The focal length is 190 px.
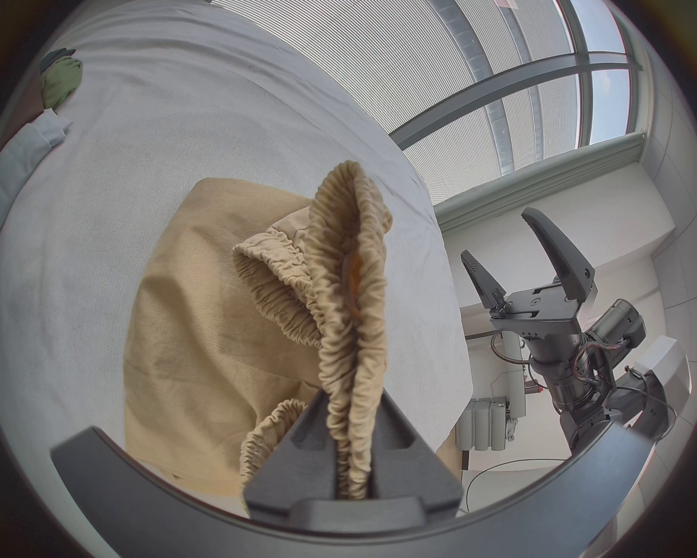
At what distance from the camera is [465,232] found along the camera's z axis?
160.0 cm

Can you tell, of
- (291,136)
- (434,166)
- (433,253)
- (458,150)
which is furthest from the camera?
(434,166)

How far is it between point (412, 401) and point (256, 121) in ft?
1.881

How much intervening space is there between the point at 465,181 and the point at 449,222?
1.296 feet

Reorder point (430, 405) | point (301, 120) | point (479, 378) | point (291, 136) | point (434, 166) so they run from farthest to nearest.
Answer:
1. point (479, 378)
2. point (434, 166)
3. point (430, 405)
4. point (301, 120)
5. point (291, 136)

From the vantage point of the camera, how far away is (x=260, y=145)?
0.224m

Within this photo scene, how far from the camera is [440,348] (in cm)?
50.7

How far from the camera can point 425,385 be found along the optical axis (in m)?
0.380

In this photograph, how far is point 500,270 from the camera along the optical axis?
139.4cm

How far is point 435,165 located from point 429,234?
0.783m

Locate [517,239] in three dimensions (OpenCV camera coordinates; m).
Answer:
(1.497, -0.361, 1.296)

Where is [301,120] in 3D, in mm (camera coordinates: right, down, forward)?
(-98, -335, 315)

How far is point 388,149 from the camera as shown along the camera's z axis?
759mm

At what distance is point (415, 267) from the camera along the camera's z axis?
1.708ft

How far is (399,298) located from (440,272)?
18.30 inches

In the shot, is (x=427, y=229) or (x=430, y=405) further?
(x=427, y=229)

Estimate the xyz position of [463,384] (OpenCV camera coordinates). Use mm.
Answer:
(479, 435, 646)

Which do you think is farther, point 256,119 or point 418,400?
point 418,400

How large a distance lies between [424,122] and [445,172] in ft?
1.430

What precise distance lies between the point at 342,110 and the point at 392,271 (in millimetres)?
590

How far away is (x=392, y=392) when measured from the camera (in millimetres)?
287

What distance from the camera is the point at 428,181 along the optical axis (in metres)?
1.305

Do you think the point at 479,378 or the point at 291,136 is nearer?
the point at 291,136
